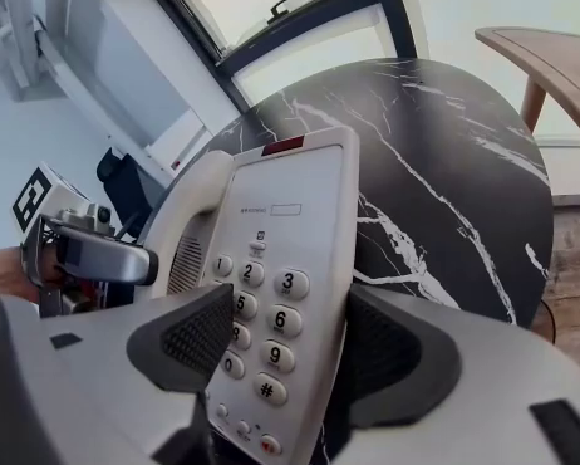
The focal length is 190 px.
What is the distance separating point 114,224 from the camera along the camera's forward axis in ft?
4.352

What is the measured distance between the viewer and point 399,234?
13.5cm

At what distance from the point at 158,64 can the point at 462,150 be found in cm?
110.1

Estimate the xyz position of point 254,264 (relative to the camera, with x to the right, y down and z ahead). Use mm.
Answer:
(-20, 18, 106)

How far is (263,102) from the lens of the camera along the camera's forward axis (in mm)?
547

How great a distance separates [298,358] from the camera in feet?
0.283

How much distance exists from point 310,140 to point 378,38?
0.845 m

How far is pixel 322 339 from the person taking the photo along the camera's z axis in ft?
0.276

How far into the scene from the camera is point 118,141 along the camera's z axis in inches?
36.67

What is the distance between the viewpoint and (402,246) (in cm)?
13.0

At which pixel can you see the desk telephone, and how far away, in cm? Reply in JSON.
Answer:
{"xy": [293, 209], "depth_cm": 10.2}

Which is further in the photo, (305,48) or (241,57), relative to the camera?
(241,57)

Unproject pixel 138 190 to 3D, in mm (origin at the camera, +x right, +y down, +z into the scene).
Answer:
(-1072, -256, 1113)

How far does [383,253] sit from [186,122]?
86.8cm

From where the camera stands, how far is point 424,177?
142mm

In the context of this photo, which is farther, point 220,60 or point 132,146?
point 132,146

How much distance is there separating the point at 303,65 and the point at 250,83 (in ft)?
1.104

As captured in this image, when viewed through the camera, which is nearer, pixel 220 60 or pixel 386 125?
pixel 386 125
